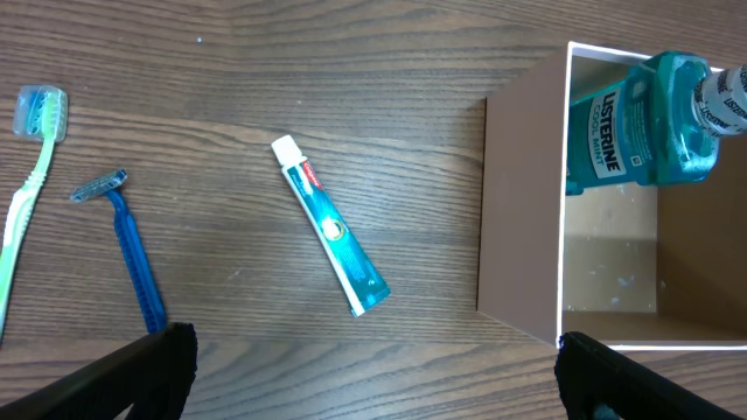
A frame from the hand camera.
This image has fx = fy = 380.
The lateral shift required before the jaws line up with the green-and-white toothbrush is twenty-two centimetres left.
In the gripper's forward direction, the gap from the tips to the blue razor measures sixteen centimetres.
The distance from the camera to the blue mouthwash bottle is twenty-one centimetres.
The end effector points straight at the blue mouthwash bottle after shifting sixteen centimetres right and two centimetres up.
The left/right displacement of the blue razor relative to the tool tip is eighteen centimetres left.
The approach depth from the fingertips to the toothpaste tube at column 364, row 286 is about sixteen centimetres.
